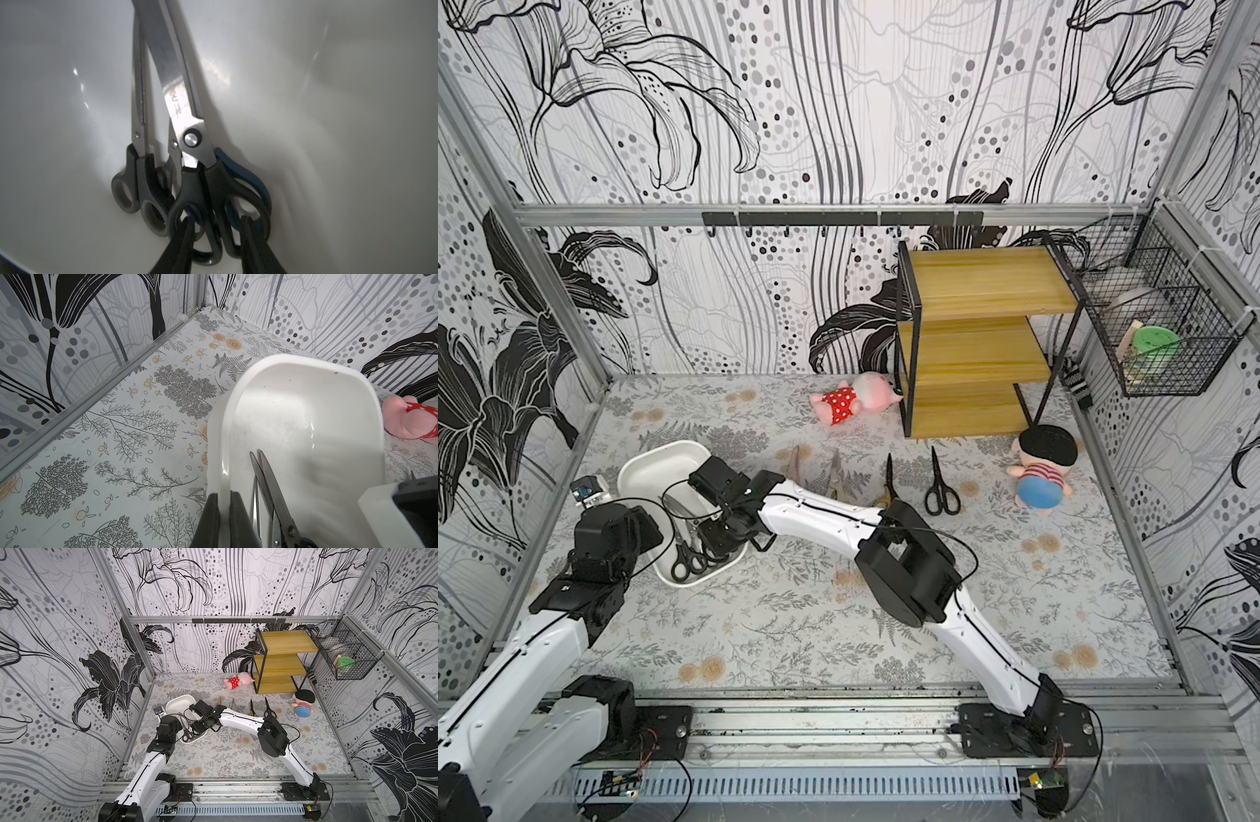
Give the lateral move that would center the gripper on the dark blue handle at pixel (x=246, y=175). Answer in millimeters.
right by 18 millimetres
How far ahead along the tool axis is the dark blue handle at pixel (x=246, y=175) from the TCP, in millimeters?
15 millimetres
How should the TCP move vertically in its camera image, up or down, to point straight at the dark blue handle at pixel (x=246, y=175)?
up
